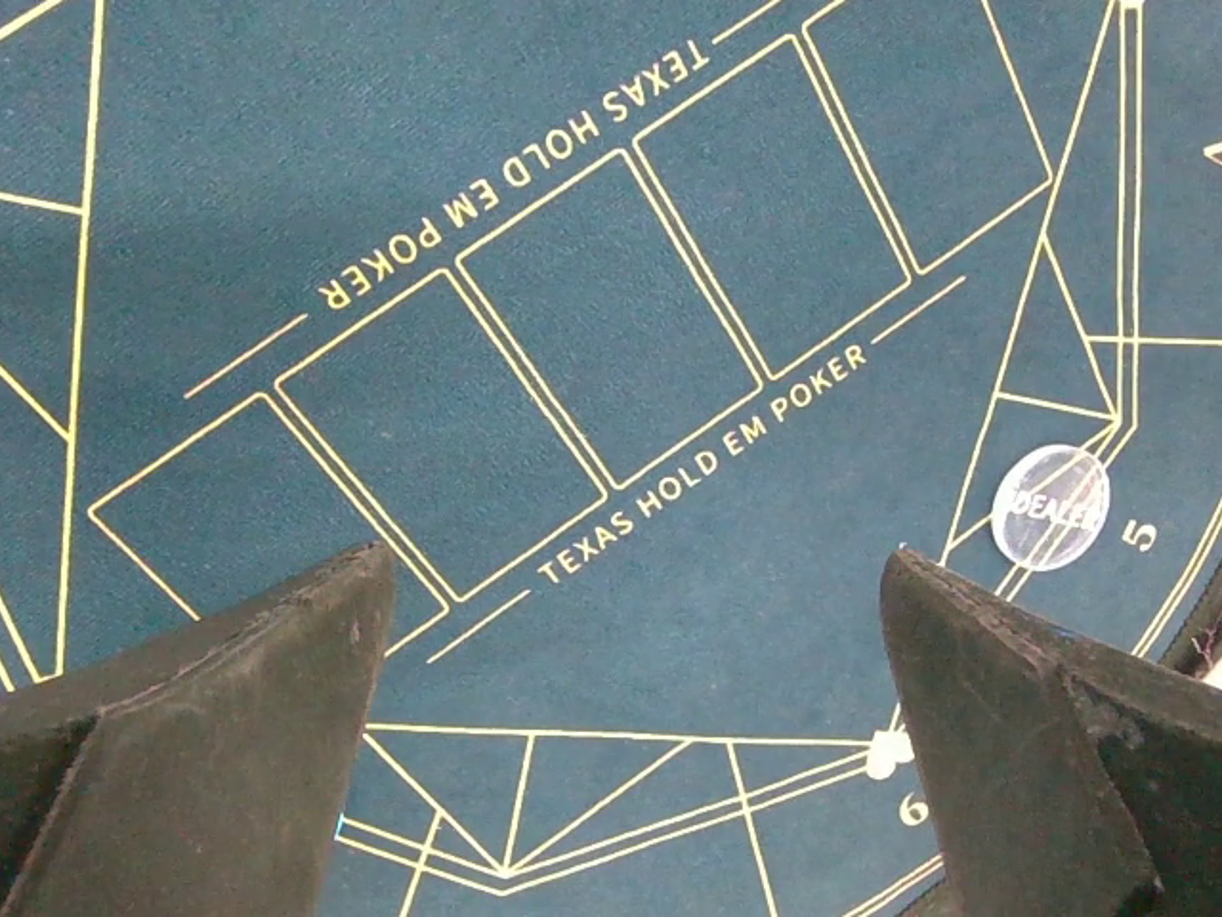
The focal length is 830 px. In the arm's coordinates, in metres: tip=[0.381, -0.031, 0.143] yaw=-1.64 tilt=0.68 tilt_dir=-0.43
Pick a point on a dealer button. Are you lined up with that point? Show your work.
Dealer button: at (1051, 509)
Where the gripper would land if lowered straight down: (533, 433)
Offset right in the image ≈ 0.198 m
Offset up in the image ≈ -0.039 m
Image right, in the arm's axes = (cos(yaw), sin(yaw)) = (cos(-1.64), sin(-1.64)) = (-0.069, -0.998)
Image up, in the arm's axes = (-sin(yaw), cos(yaw)) = (0.998, -0.069)
Move = offset right * image right + offset up * image up = 0.198 * (-0.069, -0.998) + (-0.039) * (0.998, -0.069) = (-0.053, -0.195) m
New position = tip + move = (0.381, -0.031) + (-0.053, -0.195) = (0.328, -0.226) m
Distance to move = sqrt((-0.053)^2 + (-0.195)^2) = 0.202 m
Lined up (within 0.02 m)? 0.202 >= 0.02, so no
